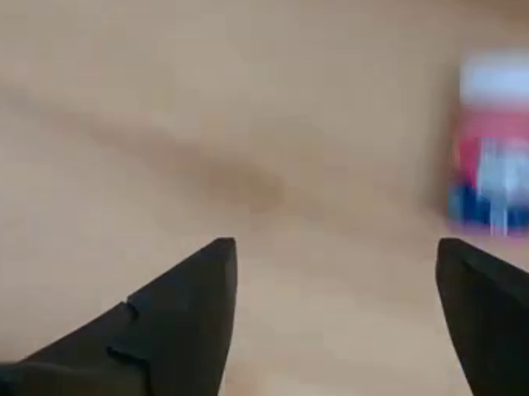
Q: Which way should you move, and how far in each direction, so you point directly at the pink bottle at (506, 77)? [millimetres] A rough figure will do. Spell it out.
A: right eighty millimetres; up eighteen millimetres
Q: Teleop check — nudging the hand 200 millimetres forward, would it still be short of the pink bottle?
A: no
